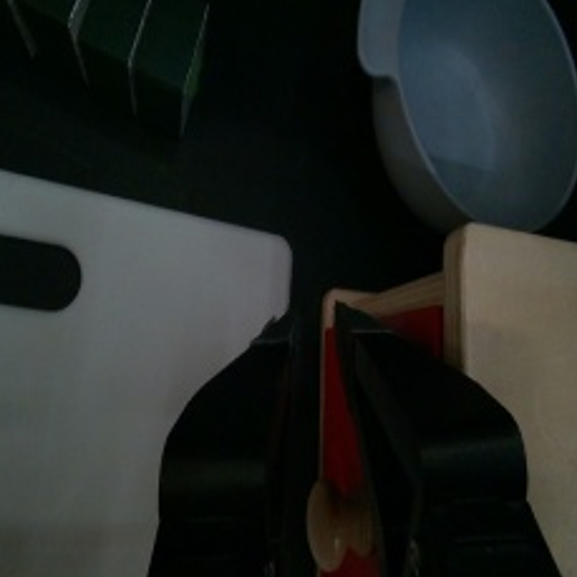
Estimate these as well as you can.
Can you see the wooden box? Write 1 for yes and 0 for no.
1

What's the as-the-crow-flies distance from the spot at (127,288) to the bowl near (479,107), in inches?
10.0 in

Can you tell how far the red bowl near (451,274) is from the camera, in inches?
I can't see the red bowl here.

